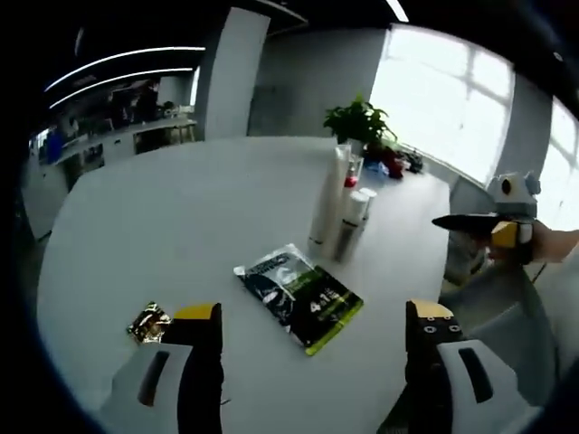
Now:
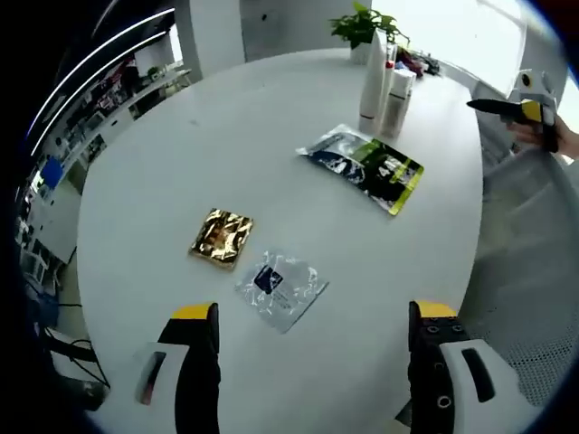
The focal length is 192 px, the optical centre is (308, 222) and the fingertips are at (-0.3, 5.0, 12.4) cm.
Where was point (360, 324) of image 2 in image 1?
out of view
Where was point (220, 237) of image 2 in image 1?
[151, 330]
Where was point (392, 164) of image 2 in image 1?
[327, 297]
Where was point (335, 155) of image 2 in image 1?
[269, 281]
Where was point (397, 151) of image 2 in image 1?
[339, 282]
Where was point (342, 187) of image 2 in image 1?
[265, 319]
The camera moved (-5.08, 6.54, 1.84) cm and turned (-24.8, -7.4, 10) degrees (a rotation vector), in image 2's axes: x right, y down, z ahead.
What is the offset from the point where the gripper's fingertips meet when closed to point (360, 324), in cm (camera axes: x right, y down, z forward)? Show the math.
Match in image 1: out of view, so can't triangulate
Depth by eye ≈ 14.7 cm
Right of the camera ≈ 4.6 cm
Down from the camera ≈ 8.9 cm
Offset = (right, down, depth) - fingertips = (4.6, 8.9, 14.7) - (-0.3, 5.0, 12.4) = (4.9, 3.9, 2.3) cm
Would the fingertips close on that exact spot? no
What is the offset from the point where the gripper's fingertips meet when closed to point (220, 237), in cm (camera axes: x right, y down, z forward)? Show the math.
Match in image 1: (151, 330)
Lens distortion: too large to triangulate
Depth by eye ≈ 19.3 cm
Right of the camera ≈ -9.6 cm
Down from the camera ≈ 1.6 cm
Offset = (right, down, depth) - fingertips = (-9.6, 1.6, 19.3) - (-0.3, 5.0, 12.4) = (-9.3, -3.4, 6.9) cm
Would the fingertips close on that exact spot? no
